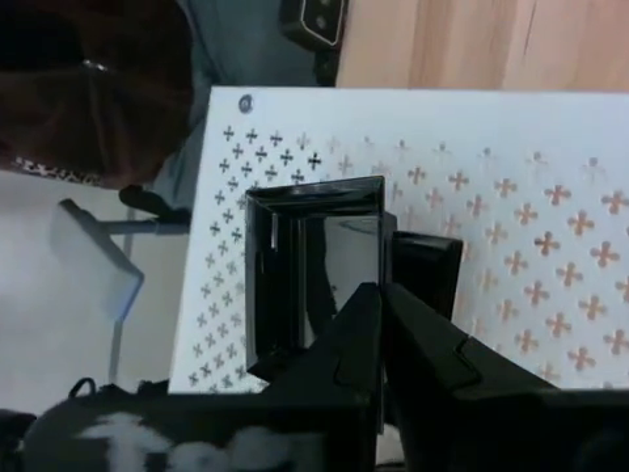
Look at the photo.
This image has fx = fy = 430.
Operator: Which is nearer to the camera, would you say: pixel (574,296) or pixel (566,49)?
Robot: Pretty sure it's pixel (574,296).
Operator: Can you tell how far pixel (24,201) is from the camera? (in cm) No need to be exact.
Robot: That's 225 centimeters.
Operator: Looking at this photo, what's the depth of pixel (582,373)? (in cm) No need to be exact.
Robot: Roughly 12 centimeters from the viewpoint.
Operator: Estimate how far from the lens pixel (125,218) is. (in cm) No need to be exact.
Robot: The camera is 104 centimeters from pixel (125,218).
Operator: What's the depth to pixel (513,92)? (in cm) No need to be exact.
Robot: I'd estimate 14 centimeters.
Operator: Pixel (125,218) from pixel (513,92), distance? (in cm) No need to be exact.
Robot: Best guess: 104 centimeters.
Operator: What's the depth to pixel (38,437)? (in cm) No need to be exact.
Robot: Approximately 4 centimeters.
